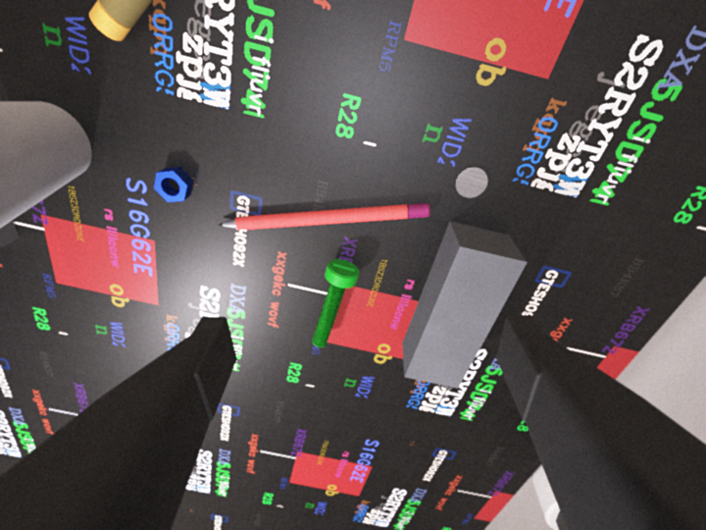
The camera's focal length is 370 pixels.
1. So how far away from us is the pen at x=329, y=217 in this picture?
237 millimetres
2. What's the camera depth reading for the nut at x=168, y=188?
239 millimetres
3. What's the camera depth reading for the block at x=460, y=303?
232 millimetres
4. Checking: how far is pixel x=179, y=520 from my camera right now?
478 millimetres
